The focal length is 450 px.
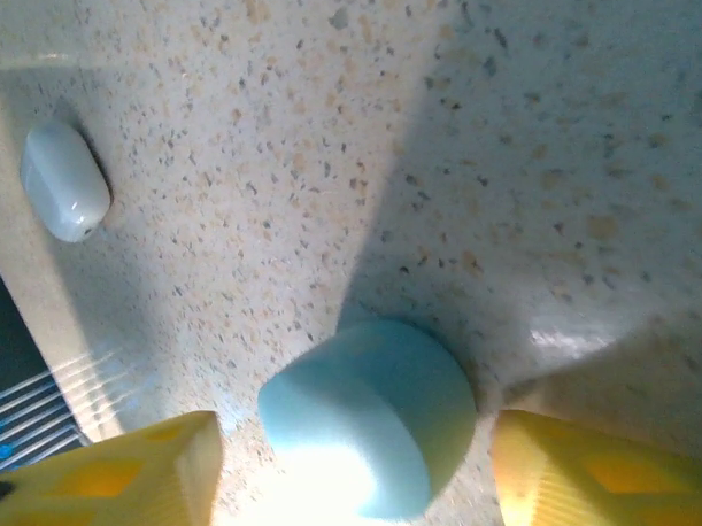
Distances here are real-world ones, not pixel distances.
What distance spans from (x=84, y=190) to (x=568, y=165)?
0.185 metres

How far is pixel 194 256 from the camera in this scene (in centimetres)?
16.5

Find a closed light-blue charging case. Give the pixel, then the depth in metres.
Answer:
[367, 412], 0.083 metres

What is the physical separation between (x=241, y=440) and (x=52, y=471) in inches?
5.92

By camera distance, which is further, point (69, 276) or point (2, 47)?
point (69, 276)

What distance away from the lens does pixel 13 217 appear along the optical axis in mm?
370

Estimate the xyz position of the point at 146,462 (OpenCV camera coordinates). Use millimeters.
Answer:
(-32, 31, 69)

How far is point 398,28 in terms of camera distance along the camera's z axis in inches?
3.03

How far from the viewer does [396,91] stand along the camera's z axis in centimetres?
8.2

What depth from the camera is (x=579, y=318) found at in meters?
0.075

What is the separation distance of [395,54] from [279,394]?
0.072 m

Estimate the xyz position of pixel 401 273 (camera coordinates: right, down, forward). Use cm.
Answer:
(1.1, 0.2, 9.9)

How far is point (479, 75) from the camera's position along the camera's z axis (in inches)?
2.79

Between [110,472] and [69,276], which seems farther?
[69,276]

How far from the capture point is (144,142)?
0.157 m

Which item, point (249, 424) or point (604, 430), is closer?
point (604, 430)

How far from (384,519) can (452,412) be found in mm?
26

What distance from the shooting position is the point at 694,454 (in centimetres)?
7.1
